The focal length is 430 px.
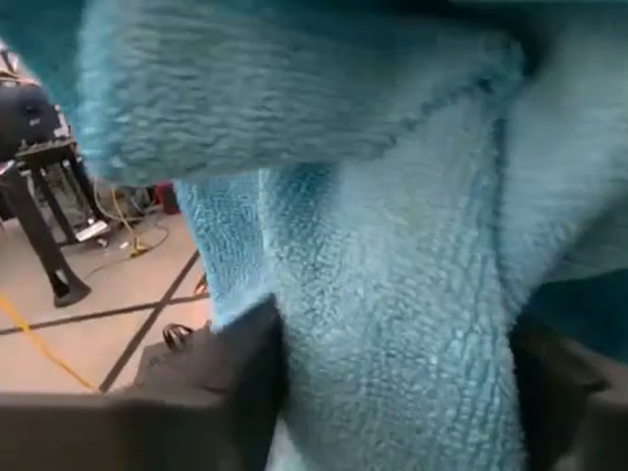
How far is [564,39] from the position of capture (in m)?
0.077

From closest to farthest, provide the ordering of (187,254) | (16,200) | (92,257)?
(16,200) < (187,254) < (92,257)

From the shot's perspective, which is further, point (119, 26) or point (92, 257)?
point (92, 257)

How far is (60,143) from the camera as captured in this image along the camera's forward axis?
3649mm

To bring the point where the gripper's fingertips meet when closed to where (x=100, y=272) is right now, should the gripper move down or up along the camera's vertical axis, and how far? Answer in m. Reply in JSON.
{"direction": "down", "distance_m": 0.274}

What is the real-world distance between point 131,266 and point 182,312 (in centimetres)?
109.8

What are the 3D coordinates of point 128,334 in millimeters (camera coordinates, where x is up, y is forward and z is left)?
(-554, 2415, 1034)

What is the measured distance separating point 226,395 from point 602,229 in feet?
0.255

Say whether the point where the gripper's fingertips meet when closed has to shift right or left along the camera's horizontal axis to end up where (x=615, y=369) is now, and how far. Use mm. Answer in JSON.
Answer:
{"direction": "right", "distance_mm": 30}

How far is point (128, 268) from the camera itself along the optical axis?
10.887 feet

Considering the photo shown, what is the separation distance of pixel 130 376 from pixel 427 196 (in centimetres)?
227.6

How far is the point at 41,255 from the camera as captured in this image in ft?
9.748

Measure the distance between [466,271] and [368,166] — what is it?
0.089 feet

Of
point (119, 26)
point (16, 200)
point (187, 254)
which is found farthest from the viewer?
point (187, 254)

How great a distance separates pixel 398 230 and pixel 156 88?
0.162ft

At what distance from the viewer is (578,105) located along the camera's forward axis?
0.075m

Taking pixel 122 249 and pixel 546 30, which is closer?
pixel 546 30

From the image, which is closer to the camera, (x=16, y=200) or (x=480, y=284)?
(x=480, y=284)

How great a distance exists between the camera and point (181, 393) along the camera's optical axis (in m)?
0.058

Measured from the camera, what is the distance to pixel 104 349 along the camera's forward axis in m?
2.318

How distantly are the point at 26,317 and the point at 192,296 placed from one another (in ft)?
4.136

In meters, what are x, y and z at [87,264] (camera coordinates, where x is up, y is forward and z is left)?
(-0.247, 3.615, 1.889)

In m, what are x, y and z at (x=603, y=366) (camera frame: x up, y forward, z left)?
(-0.020, 0.063, -0.045)

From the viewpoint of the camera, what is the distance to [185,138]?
0.075 metres

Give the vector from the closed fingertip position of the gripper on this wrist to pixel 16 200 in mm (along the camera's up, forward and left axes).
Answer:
(244, 2718, 1942)

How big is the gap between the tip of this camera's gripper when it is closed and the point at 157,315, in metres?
2.631

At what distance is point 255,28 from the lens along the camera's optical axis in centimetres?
7.5
